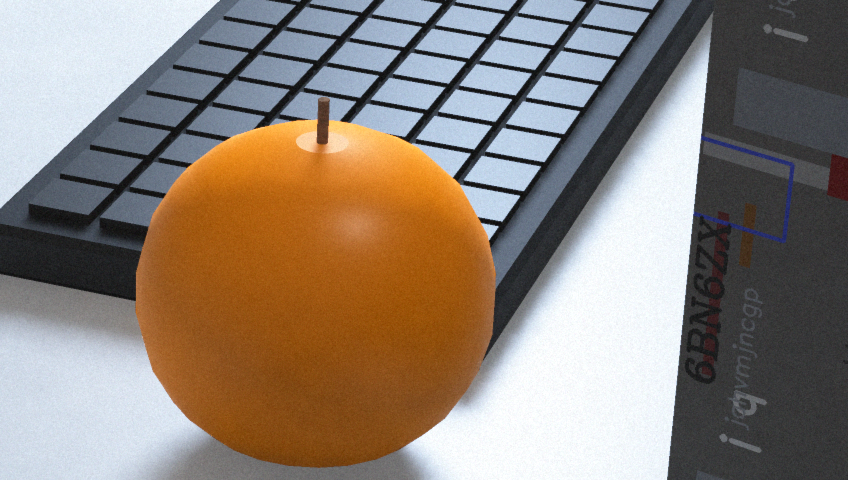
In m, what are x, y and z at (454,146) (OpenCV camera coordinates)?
(0.008, -0.024, 0.819)

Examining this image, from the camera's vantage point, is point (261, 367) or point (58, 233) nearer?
point (261, 367)

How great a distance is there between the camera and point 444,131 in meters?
0.826

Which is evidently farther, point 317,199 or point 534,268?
point 534,268

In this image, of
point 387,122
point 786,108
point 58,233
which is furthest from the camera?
point 387,122

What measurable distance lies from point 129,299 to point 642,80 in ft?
0.588

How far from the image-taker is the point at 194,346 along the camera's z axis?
66.8cm

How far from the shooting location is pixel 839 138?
62.2 cm

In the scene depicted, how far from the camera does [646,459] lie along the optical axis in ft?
2.336

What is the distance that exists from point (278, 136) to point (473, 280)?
53 millimetres

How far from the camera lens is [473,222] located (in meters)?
0.686

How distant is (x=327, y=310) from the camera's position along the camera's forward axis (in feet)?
2.157

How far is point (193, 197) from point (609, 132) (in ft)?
0.636

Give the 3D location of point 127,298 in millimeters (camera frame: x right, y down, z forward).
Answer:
(-73, 14, 768)

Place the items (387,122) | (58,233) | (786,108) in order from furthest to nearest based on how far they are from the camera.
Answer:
(387,122) → (58,233) → (786,108)

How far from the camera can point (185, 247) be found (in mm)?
670

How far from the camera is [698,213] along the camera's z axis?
25.45 inches

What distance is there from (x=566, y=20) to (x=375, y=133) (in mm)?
218

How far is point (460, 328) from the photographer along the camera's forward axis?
67.4 cm

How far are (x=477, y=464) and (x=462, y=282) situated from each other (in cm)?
5.3

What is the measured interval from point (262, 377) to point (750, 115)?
0.387 ft

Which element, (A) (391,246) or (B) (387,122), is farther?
(B) (387,122)

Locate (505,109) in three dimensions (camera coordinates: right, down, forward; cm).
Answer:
(2.2, -3.5, 84.2)
